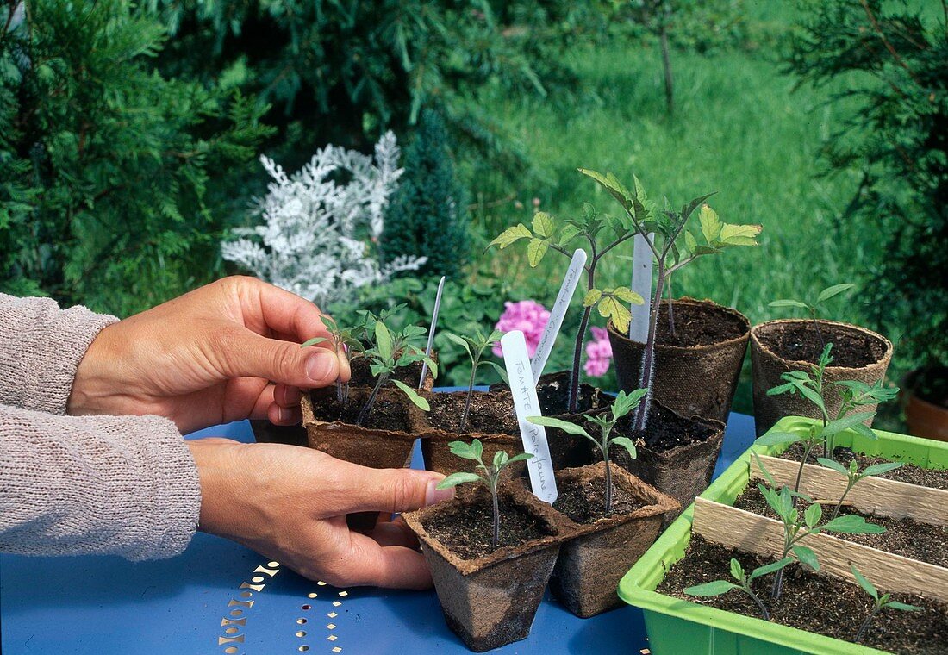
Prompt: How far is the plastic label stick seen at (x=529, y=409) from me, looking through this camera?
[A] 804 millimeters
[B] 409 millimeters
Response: [A]

